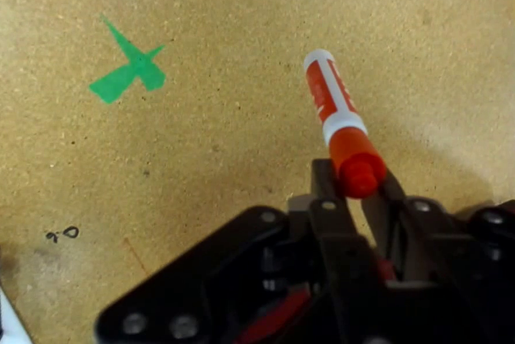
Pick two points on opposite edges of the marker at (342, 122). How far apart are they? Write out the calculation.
Physical span ≈ 1.6 cm
Edges: (323, 129), (359, 116)
Apparent span = √((359 − 323)² + (129 − 116)²) = 38 px
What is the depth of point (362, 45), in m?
0.433
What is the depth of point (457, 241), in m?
0.103
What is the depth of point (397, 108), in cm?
46.1
